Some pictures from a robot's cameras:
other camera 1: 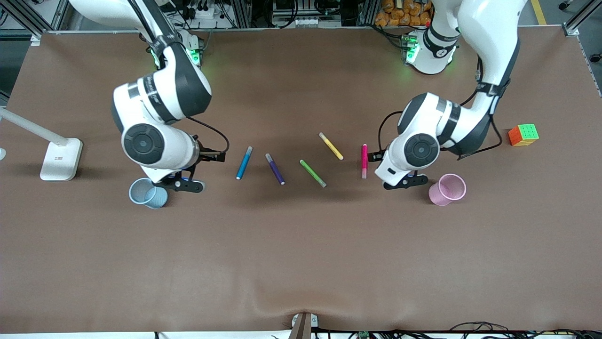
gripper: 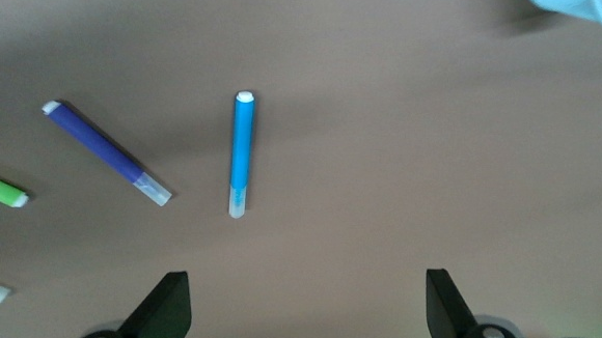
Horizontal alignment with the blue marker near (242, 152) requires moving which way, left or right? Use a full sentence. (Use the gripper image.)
Measured against the claw, the blue marker near (242, 152) lies left.
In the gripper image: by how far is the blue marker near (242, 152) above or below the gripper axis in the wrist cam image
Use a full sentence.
According to the wrist camera, the blue marker near (242, 152) sits relative to the claw's center line at 1.5 centimeters up.
